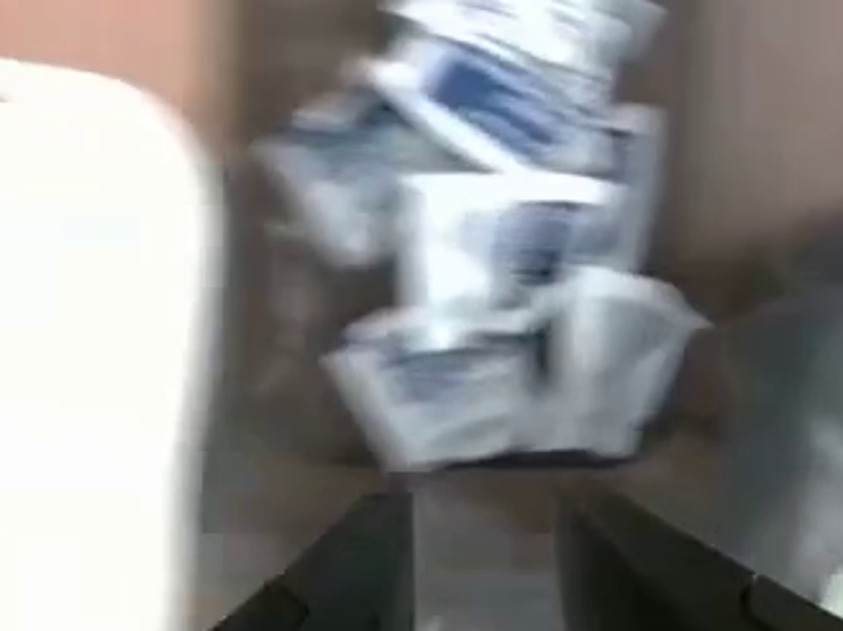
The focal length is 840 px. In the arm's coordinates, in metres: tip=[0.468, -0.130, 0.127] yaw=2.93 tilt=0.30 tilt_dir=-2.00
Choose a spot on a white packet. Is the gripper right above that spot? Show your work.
White packet: at (436, 401)
Going straight down, the gripper lands at: (435, 418)
Offset right in the image: about 0.000 m
Offset up in the image: about 0.004 m
Image right, in the arm's axes = (cos(yaw), sin(yaw)) = (cos(2.93), sin(2.93)) = (-0.978, 0.210)
Image up, in the arm's axes = (-sin(yaw), cos(yaw)) = (-0.210, -0.978)
Move = offset right * image right + offset up * image up = 0.000 * (-0.978, 0.210) + 0.004 * (-0.210, -0.978) = (-0.001, -0.004) m
Goal = tip + move = (0.468, -0.130) + (-0.001, -0.004) = (0.467, -0.134) m
Distance to move = sqrt((-0.001)^2 + (-0.004)^2) = 0.004 m
Lined up (within 0.02 m)? 0.004 < 0.02, so yes
